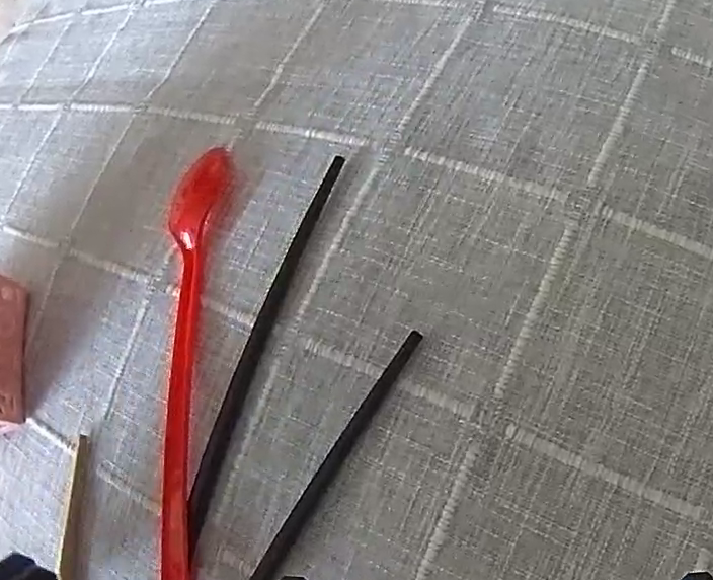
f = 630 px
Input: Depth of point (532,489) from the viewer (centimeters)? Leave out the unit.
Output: 15.6
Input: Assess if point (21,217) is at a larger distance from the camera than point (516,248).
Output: yes
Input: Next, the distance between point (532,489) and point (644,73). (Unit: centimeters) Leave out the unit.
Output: 14.3
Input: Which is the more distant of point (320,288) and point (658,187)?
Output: point (320,288)
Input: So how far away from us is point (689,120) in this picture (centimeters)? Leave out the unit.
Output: 17.7
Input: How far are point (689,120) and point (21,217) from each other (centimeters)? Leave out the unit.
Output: 30.3
